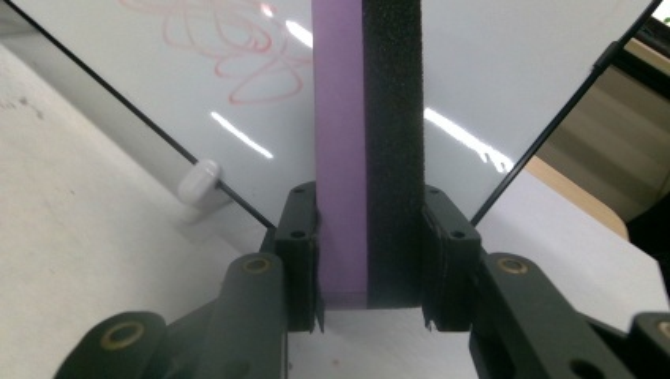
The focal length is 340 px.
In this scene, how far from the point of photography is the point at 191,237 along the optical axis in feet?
0.547

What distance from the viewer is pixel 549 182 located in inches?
15.60

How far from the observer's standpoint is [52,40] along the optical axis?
0.585 ft

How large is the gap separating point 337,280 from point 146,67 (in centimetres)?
15.3

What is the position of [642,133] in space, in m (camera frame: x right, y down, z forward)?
(1.086, -0.196, 1.203)

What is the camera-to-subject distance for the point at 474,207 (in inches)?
5.64

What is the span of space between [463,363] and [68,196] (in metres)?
0.210

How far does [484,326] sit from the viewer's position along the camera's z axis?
0.064m

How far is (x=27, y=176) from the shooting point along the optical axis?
6.11 inches

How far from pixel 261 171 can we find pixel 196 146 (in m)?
0.035

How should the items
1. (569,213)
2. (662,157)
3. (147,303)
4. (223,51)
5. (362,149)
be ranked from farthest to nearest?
(662,157) → (569,213) → (223,51) → (147,303) → (362,149)

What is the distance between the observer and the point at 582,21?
13.9cm

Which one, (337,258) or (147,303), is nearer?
(337,258)

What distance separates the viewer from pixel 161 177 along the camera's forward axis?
0.595 feet

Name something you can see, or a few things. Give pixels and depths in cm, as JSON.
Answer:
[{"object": "red scribbles", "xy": [229, 54], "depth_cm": 16.3}, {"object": "eraser", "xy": [367, 149], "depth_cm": 7.5}]

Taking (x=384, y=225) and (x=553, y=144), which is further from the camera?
(x=553, y=144)

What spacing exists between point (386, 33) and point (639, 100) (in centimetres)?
153.7

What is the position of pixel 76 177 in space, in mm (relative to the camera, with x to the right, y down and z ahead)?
(-124, -5, 163)
